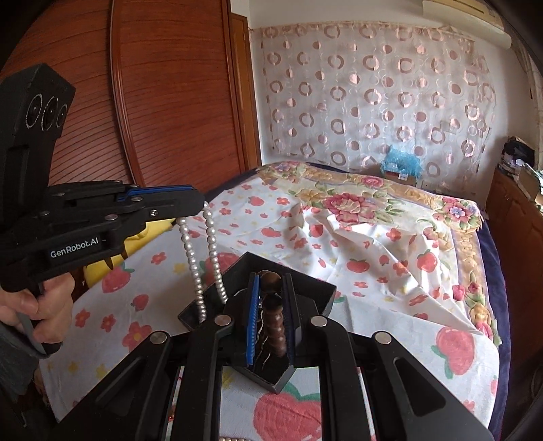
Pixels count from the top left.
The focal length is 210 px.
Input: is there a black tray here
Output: Yes
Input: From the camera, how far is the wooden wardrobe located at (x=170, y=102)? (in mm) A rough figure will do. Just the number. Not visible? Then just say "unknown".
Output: 742
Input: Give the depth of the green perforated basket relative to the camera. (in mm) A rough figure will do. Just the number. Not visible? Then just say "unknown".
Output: unknown
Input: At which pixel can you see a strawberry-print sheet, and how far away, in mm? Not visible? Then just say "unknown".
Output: (x=373, y=271), 591 mm
